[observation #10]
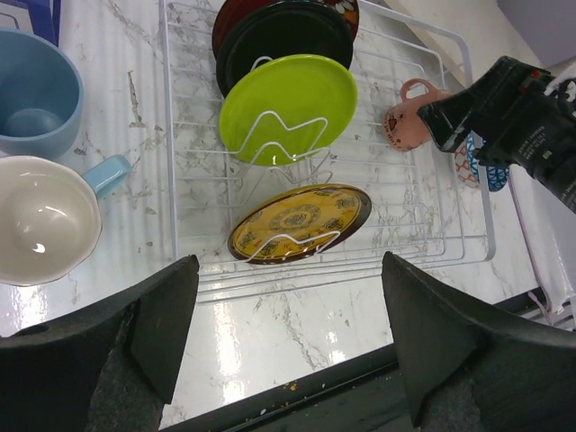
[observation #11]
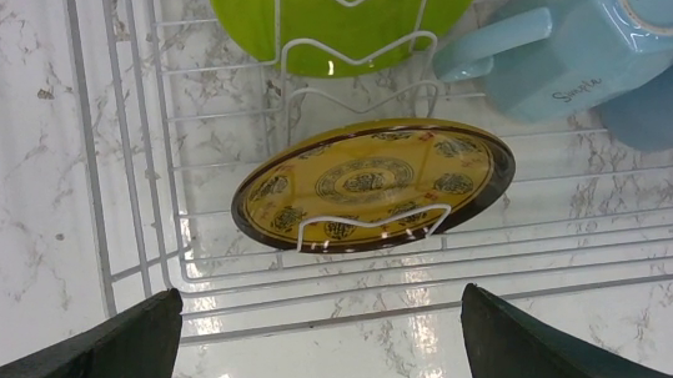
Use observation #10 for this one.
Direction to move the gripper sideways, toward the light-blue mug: left.
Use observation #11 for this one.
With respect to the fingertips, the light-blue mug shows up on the right side of the frame.
